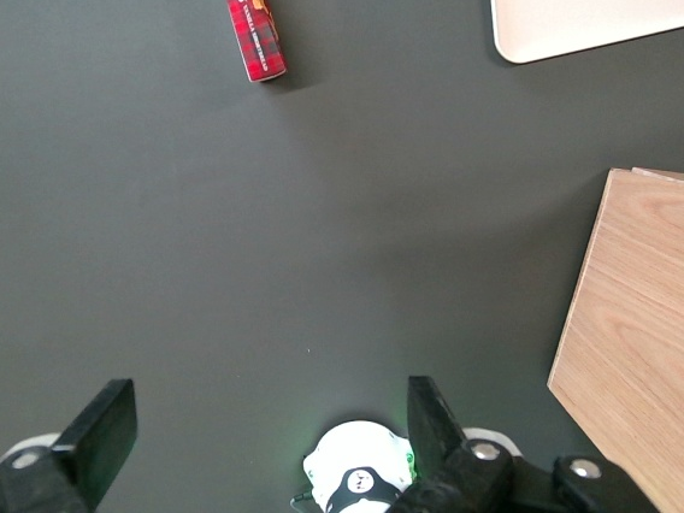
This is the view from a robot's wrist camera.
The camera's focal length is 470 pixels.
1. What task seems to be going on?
A gripper seems to be reaching toward a white object on a dark surface, perhaps to pick it up.
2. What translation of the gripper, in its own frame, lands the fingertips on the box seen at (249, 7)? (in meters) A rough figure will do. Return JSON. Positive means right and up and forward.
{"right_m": -0.04, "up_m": 0.22, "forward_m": 0.36}
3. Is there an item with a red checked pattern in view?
Yes, near the top.
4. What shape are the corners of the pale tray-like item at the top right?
Rounded
